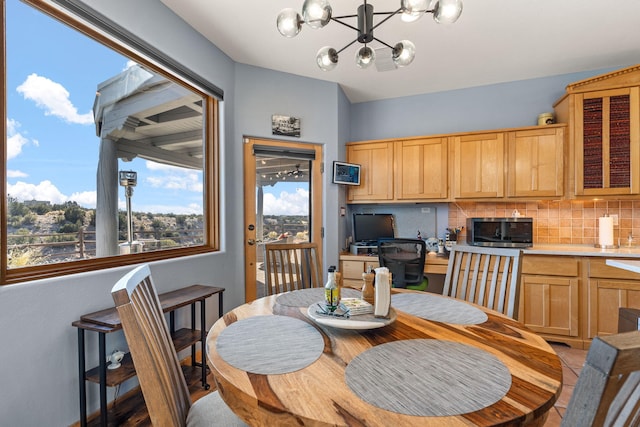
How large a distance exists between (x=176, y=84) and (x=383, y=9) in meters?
1.75

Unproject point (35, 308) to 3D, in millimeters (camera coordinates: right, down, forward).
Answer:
(-1399, 467, 1479)

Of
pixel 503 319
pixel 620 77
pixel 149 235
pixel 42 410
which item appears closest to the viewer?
pixel 503 319

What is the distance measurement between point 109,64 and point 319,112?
202 cm

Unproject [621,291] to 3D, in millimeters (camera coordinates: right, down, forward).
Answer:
(2646, 685, 2639)

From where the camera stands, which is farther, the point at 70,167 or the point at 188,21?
the point at 188,21

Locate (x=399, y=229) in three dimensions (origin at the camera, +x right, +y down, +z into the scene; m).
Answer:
(1.03, 0.21, 3.91)

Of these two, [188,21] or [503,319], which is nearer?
[503,319]

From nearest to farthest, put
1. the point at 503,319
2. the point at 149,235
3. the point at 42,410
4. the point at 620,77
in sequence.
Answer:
the point at 503,319 < the point at 42,410 < the point at 149,235 < the point at 620,77

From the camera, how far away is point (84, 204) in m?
1.84

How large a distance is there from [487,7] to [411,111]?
1.70 m

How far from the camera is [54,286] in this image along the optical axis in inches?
61.3

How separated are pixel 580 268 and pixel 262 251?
9.95 ft

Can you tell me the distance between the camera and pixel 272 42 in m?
2.69

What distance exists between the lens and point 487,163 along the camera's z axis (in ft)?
10.8

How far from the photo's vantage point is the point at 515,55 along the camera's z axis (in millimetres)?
2918

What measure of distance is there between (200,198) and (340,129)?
181cm

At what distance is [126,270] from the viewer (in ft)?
6.31

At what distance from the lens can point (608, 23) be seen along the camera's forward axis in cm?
242

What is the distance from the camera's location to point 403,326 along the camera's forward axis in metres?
1.19

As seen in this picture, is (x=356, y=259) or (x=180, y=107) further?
(x=356, y=259)

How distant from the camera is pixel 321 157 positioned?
3.47m

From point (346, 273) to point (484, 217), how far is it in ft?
5.58
